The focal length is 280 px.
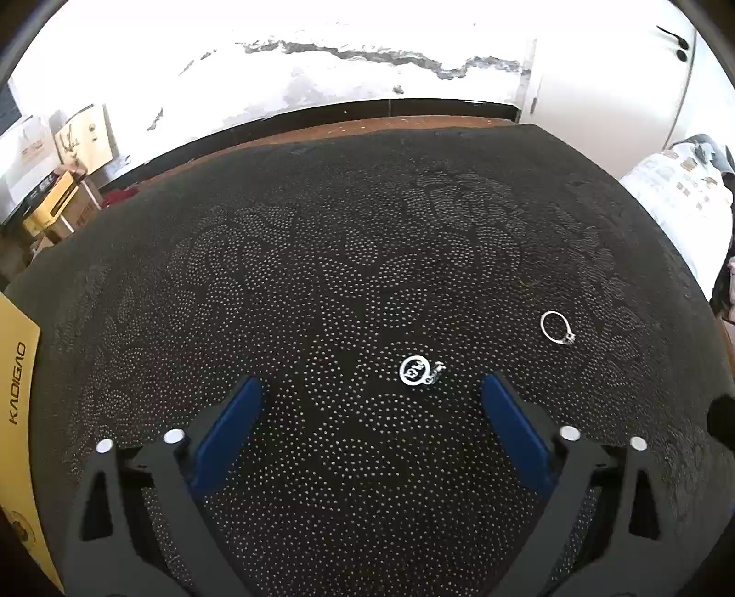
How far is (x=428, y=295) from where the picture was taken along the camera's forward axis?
13.8cm

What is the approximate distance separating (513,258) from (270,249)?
0.143 meters

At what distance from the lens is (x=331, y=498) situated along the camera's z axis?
0.289 feet

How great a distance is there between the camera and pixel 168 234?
16.9cm

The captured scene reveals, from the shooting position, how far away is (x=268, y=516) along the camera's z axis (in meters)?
0.082

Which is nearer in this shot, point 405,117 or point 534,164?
point 534,164

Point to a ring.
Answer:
(556, 327)

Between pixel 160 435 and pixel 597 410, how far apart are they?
21.7 centimetres

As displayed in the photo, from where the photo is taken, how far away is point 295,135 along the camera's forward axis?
1147 mm

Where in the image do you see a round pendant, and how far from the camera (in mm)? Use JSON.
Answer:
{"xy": [415, 371], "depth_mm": 116}

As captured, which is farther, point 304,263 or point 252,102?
point 252,102

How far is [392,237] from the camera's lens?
0.525 feet

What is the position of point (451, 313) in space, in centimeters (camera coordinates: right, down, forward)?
(4.0, 0.8, 13.2)

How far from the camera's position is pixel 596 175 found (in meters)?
0.222

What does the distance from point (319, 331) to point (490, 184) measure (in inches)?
6.60

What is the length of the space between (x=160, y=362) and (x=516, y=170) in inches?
11.68

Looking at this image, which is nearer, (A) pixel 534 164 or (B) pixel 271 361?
(B) pixel 271 361

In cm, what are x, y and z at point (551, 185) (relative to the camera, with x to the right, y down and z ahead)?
(16.2, -9.9, 19.7)

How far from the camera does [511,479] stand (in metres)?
0.088
